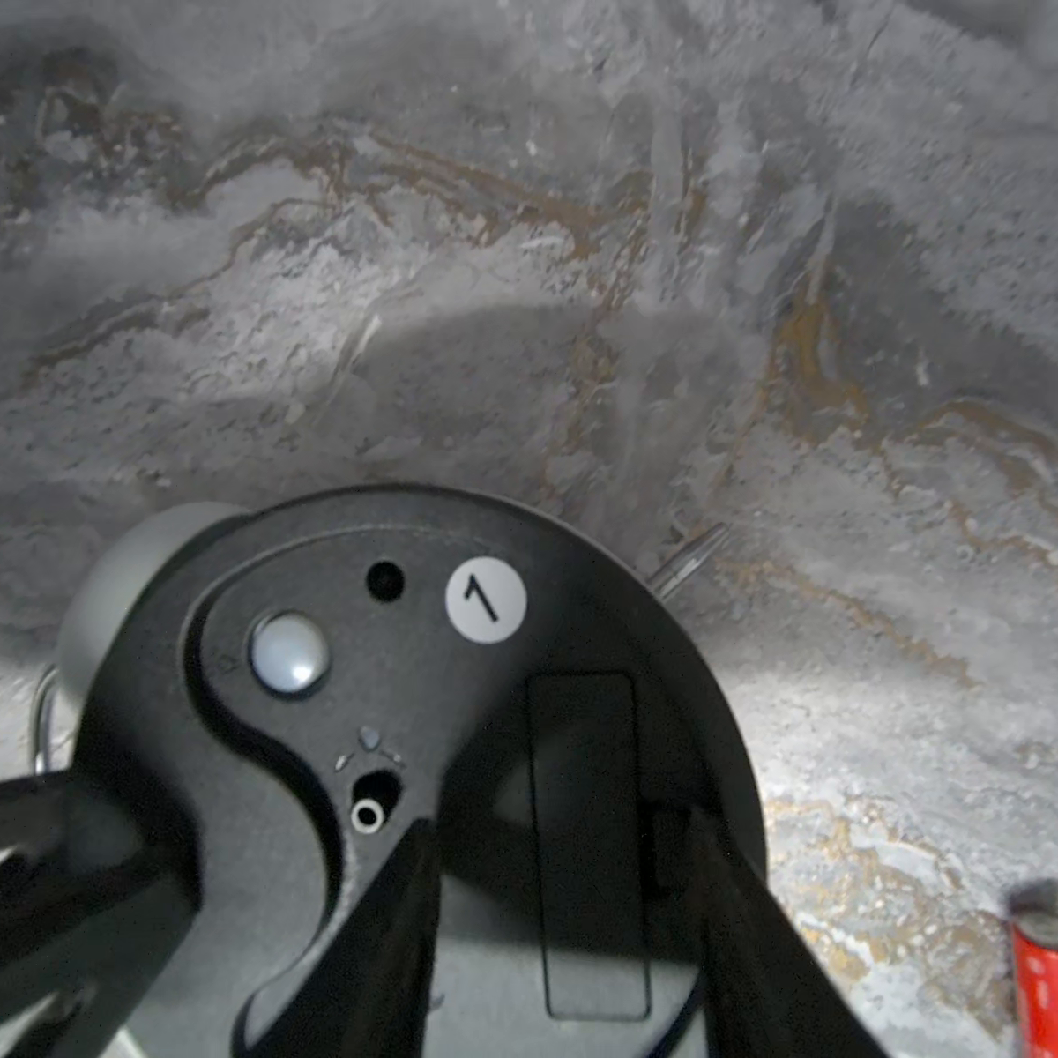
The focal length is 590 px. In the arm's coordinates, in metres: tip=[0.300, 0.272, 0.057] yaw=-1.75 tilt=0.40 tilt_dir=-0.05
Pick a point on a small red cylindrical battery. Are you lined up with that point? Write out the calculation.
Small red cylindrical battery: at (1050, 975)
Spot straight below the gripper: (573, 855)
Gap right in the image: about 0.106 m
Gap up in the image: about -0.047 m
Image right, in the arm's axes = (cos(yaw), sin(yaw)) = (cos(-1.75), sin(-1.75)) = (-0.178, -0.984)
Image up, in the arm's axes = (-sin(yaw), cos(yaw)) = (0.984, -0.178)
Move = gap right * image right + gap up * image up = 0.106 * (-0.178, -0.984) + (-0.047) * (0.984, -0.178) = (-0.065, -0.096) m
New position = tip + move = (0.300, 0.272) + (-0.065, -0.096) = (0.235, 0.176) m
Length of the move = sqrt((-0.065)^2 + (-0.096)^2) = 0.116 m
Lined up (within 0.02 m)? 0.116 >= 0.02, so no
